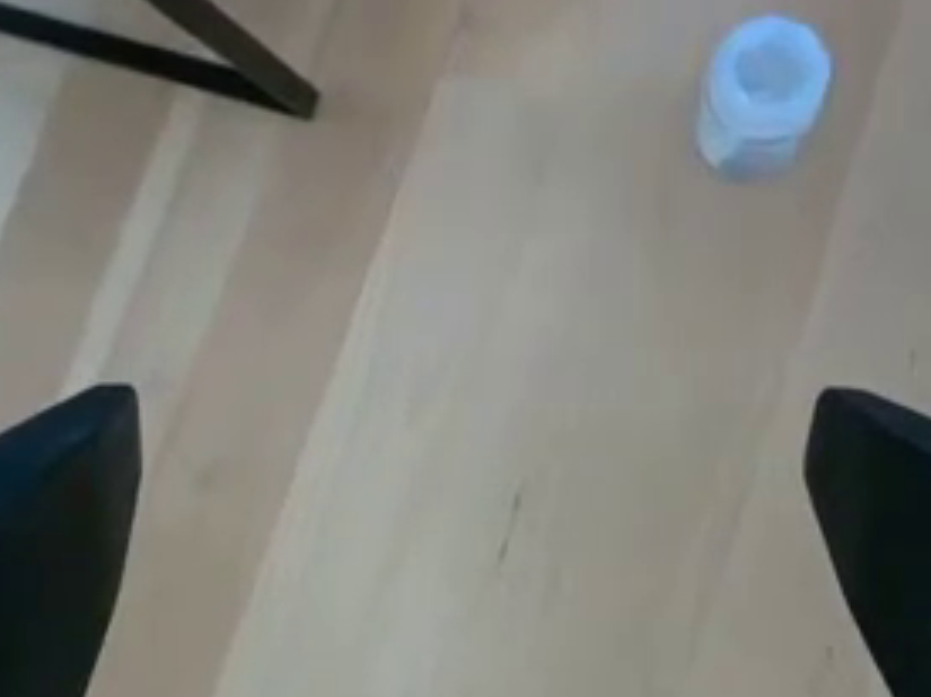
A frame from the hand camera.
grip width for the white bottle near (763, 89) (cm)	3.2
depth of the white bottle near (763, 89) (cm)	31.7
